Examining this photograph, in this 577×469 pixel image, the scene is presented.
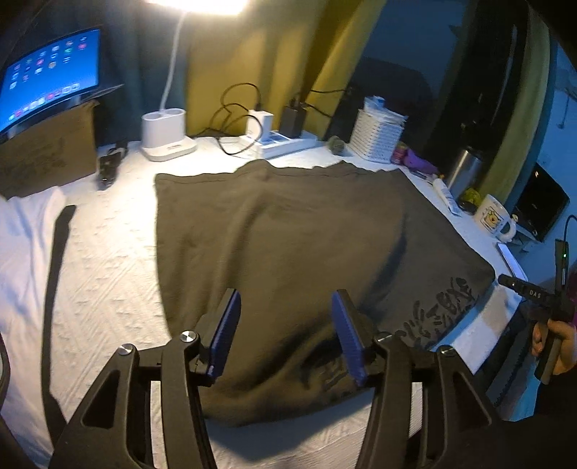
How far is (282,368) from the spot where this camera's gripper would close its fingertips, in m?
0.060

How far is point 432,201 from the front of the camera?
1.471ft

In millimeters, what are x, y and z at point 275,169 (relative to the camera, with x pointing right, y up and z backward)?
(-19, 114, -355)

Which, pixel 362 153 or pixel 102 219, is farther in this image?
pixel 362 153

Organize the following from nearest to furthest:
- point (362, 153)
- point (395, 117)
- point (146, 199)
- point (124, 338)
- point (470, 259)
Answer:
point (124, 338) < point (146, 199) < point (470, 259) < point (395, 117) < point (362, 153)

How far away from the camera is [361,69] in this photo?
0.439 m

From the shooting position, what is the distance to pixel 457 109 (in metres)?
0.718

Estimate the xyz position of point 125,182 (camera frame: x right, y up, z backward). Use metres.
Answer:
(-0.256, 0.088, -0.274)

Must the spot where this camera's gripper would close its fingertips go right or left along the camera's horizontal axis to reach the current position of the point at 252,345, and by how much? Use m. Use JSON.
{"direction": "left", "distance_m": 0.025}

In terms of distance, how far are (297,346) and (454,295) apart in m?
0.241

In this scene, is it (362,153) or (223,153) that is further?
(362,153)

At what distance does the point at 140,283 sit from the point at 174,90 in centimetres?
36.9

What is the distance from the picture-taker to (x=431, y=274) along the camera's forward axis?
26.6 cm

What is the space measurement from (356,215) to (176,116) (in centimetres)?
37.5

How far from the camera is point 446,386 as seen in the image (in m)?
0.045

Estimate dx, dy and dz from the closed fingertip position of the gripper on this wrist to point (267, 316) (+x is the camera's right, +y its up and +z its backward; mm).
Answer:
(-15, -25, -31)

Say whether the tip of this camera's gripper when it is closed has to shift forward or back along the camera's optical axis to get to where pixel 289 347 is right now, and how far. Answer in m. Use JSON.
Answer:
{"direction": "forward", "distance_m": 0.019}

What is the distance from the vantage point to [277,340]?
15.0 cm

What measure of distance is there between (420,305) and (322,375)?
0.496ft

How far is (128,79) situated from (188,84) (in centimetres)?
12.9

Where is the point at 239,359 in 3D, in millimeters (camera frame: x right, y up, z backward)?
(-34, -85, -137)

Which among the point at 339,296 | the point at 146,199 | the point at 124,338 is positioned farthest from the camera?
the point at 146,199

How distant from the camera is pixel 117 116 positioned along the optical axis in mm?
299

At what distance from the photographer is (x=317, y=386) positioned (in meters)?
0.139

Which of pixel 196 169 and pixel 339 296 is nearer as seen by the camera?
pixel 339 296

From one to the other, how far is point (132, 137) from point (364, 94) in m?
0.577

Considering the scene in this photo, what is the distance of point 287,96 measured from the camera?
16.63 inches
